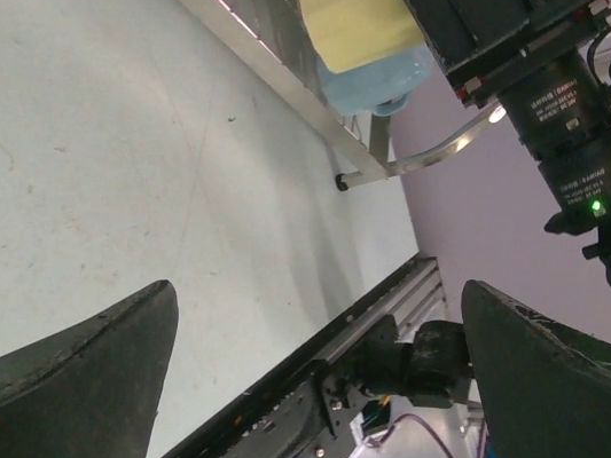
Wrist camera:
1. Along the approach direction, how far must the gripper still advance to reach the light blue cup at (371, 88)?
Measured along the approach axis, the fingertips are short of the light blue cup at (371, 88) by 15.1 inches.
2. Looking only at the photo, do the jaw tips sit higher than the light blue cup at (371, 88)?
No.
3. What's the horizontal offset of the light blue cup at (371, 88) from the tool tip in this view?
Measured sideways from the fingers, the position of the light blue cup at (371, 88) is 2.2 inches to the right.
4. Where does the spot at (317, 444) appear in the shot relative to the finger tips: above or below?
The spot at (317, 444) appears below the finger tips in the shot.
